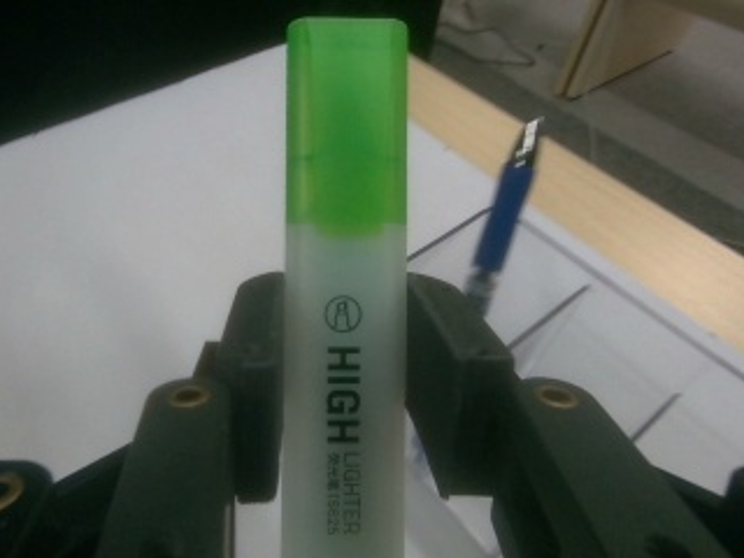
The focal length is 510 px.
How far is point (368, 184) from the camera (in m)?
0.080
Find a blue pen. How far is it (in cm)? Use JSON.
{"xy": [519, 166], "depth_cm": 17.3}
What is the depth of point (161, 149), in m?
0.378
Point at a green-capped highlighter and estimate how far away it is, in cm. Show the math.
Location: (345, 75)
Opposite edges: (286, 287), (402, 288)
Span in the image = √((402 − 286)² + (288 − 287)²) = 116 px
True span ≈ 1.9 cm
Depth = focal length × true span / span in the image = 510 × 1.9 / 116 = 8.4 cm
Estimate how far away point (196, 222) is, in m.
0.331
